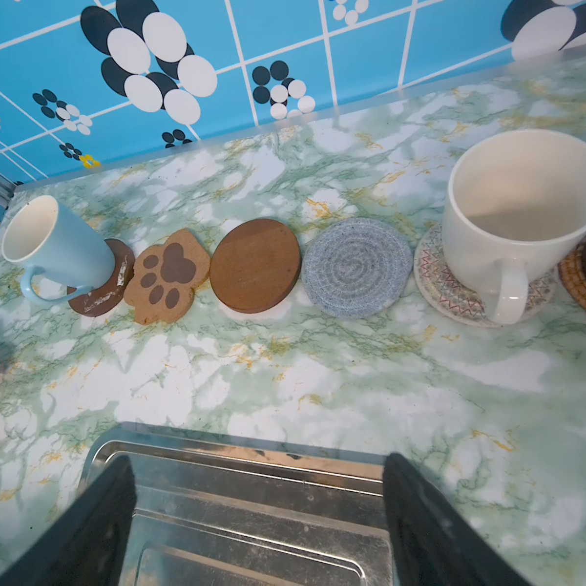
I want the one farther from the camera, the paw coaster at pixel 170,269 or the cream-white cup at pixel 532,184.
The paw coaster.
Before I pick it up, is the grey woven coaster at pixel 359,259 wider than 20 centimetres?
No.
Could you tell me whether the paw coaster at pixel 170,269 would fit into a gap 24 centimetres wide?
Yes.
Tell me the distance from the viewpoint to the dark brown disc coaster at pixel 92,303. In centimeters, please.
~44.9 centimetres.
